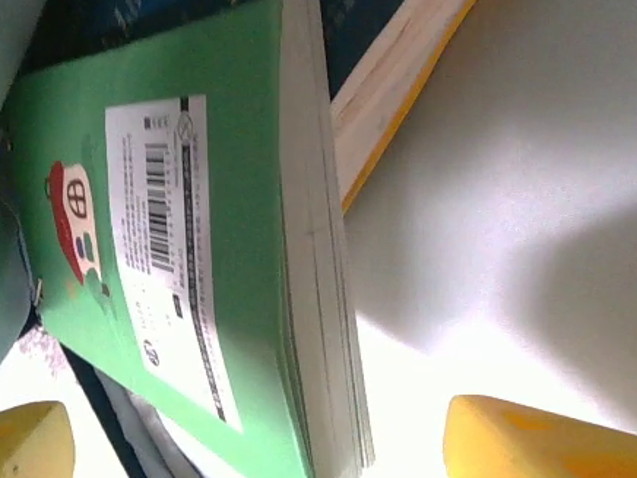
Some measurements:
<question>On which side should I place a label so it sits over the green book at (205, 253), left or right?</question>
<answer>left</answer>
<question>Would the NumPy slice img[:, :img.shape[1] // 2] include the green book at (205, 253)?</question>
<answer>yes</answer>
